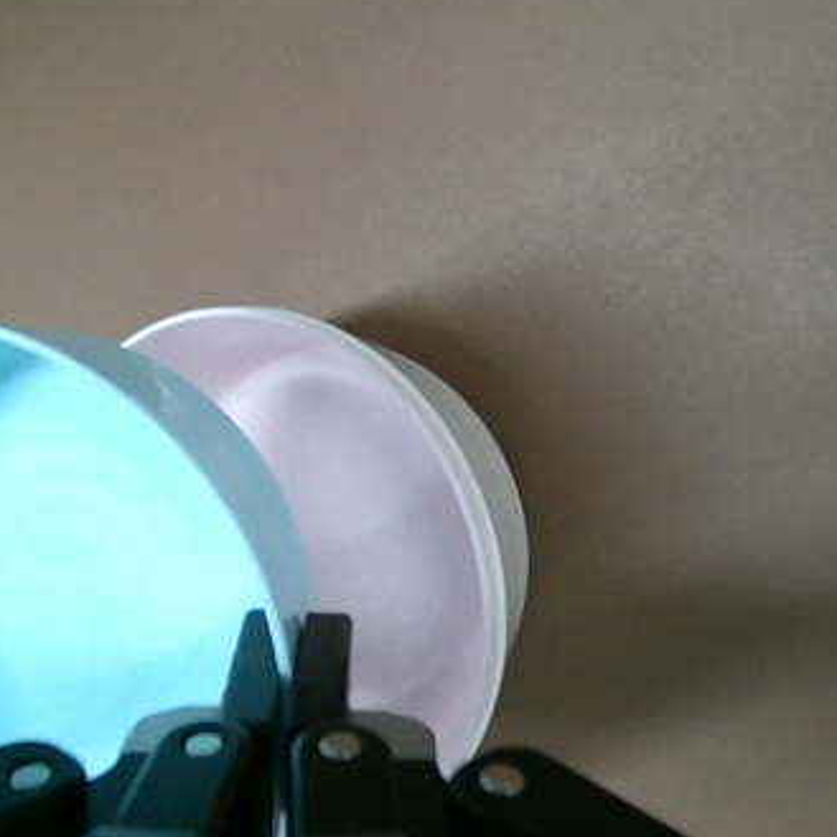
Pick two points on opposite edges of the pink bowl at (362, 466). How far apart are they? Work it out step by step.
Real span ~ 10.6 cm
Edges: (260, 309), (500, 690)
Apparent span = sqrt((500 - 260)**2 + (690 - 309)**2) = 450 px
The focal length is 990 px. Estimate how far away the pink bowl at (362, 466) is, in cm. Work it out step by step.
Depth = focal length * real span / apparent span = 990 * 10.6 / 450 = 23.3 cm
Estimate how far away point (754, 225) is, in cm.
20.8
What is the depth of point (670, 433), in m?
0.22
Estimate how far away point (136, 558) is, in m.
0.19
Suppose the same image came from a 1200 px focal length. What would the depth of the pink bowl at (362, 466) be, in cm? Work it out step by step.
Depth = focal length * real span / apparent span = 1200 * 10.6 / 450 = 28.3 cm
